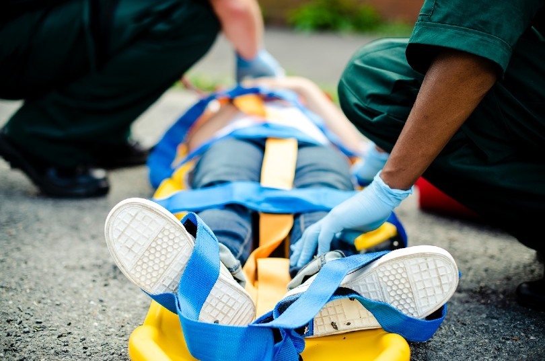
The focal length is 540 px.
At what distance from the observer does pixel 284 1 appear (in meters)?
6.14

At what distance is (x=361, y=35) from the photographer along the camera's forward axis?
18.8ft

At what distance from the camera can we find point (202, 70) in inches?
152

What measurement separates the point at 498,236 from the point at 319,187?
0.70 metres

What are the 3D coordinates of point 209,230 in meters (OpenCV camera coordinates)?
(-0.12, 0.10, 1.02)

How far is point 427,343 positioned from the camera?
1.13m

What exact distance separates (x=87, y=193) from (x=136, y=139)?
1.83 ft

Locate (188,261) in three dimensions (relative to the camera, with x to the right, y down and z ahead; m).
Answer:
(-0.15, 0.15, 0.97)

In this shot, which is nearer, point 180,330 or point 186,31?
point 180,330

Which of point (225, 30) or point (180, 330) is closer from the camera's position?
point (180, 330)

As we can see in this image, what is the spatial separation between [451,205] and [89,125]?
1.27 m

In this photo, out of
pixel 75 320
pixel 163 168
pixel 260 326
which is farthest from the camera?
pixel 163 168

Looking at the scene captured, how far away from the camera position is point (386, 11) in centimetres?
608

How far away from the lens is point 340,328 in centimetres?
100

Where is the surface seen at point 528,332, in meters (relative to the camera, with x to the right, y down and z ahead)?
(0.56, 0.33, 1.17)

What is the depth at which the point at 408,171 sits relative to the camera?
1025 millimetres

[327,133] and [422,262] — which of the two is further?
[327,133]

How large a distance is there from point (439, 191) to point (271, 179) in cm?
71

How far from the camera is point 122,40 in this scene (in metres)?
1.80

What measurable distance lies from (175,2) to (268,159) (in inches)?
28.2

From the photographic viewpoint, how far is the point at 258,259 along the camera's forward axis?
47.6 inches

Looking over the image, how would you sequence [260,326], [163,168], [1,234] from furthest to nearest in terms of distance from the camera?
[163,168], [1,234], [260,326]

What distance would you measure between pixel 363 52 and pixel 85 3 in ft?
3.19
